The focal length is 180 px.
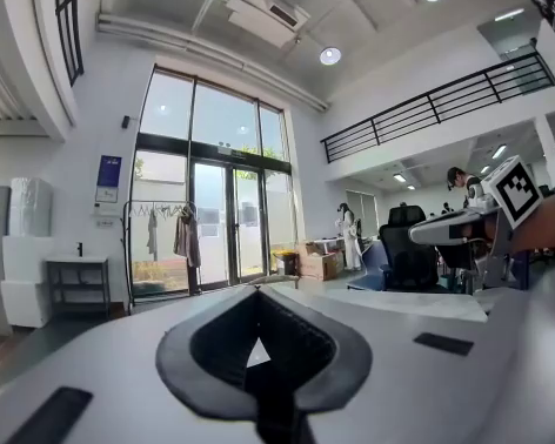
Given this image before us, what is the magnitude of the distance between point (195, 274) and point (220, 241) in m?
0.687

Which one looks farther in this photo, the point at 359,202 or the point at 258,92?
the point at 359,202

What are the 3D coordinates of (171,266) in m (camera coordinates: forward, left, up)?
(2.331, 1.545, -0.688)

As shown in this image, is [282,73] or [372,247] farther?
[282,73]

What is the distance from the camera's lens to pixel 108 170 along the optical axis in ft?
5.306

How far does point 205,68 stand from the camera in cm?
253.3

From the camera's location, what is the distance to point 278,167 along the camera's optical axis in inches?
154.45

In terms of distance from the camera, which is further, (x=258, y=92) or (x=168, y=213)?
(x=258, y=92)

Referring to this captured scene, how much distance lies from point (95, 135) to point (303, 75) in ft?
17.524

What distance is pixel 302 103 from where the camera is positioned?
439.9 centimetres

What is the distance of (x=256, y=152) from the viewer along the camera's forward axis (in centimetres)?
358.9

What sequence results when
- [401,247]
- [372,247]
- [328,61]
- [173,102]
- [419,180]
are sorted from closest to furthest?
[401,247] → [372,247] → [173,102] → [328,61] → [419,180]

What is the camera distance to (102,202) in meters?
1.580

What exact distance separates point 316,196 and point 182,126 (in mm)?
3346

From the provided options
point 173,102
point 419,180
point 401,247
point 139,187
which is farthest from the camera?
point 419,180

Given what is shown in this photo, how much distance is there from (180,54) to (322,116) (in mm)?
4067

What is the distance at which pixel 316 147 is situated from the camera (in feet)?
15.008

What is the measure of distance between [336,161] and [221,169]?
306.7 centimetres

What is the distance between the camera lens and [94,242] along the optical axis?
1.503 metres

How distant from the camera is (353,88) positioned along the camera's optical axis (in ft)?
12.863

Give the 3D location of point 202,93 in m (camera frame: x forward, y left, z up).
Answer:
(2.787, 1.448, 2.566)

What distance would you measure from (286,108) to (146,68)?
3340mm

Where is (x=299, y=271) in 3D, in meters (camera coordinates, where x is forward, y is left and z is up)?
(3.659, -0.454, -1.034)
